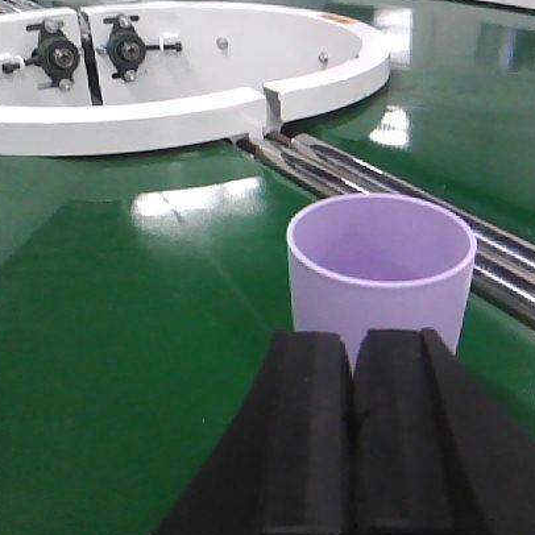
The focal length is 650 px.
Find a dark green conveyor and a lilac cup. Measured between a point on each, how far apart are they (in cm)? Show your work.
Dark green conveyor: at (107, 291), depth ≈ 40.3 cm
Lilac cup: at (377, 261), depth ≈ 30.9 cm
Gap across the image ≈ 16.5 cm
Depth gap = 40.3 - 30.9 = 9.4 cm
Total distance = √(gap across the image² + depth gap²) = √(16.5² + 9.4²) = 19.0 cm
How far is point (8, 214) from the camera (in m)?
0.489
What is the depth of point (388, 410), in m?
0.094
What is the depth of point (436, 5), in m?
1.353
